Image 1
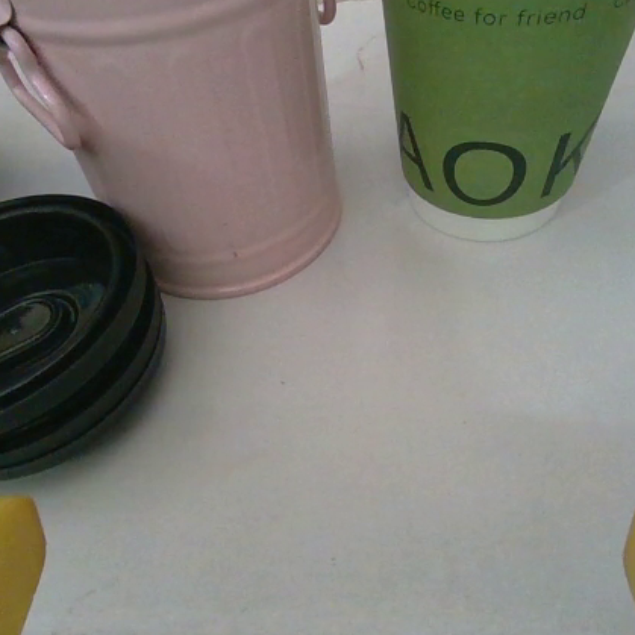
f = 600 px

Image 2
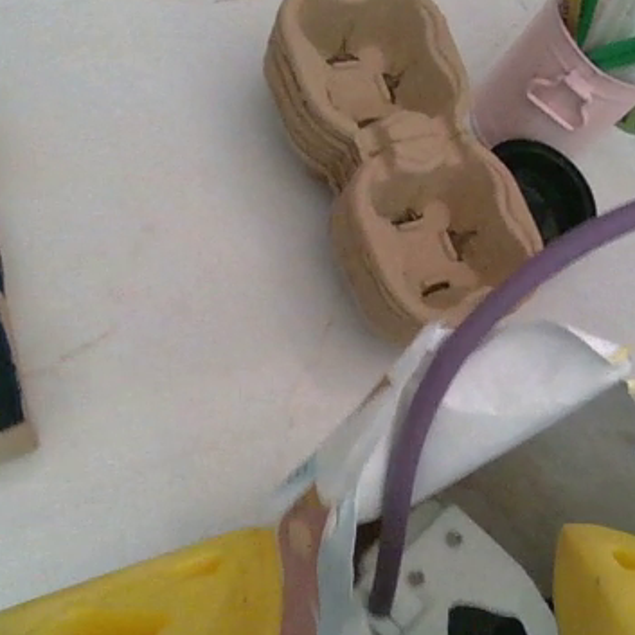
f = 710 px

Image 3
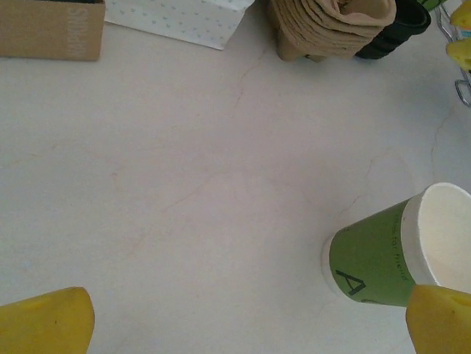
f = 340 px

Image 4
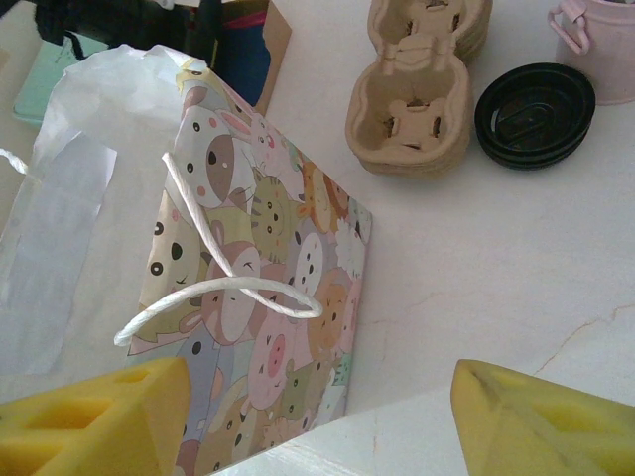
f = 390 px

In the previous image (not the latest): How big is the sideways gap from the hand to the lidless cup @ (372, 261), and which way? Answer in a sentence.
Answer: The horizontal offset in the image from the tool tip to the lidless cup @ (372, 261) is 0.09 m right.
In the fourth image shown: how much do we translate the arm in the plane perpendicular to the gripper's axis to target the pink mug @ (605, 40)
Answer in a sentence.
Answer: The gripper is lined up with the pink mug @ (605, 40) once it moves 0.21 m right and 0.07 m up.
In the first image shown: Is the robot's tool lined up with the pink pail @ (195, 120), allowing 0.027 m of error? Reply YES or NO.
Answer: NO
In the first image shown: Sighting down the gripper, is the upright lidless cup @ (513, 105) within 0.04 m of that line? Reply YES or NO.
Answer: NO
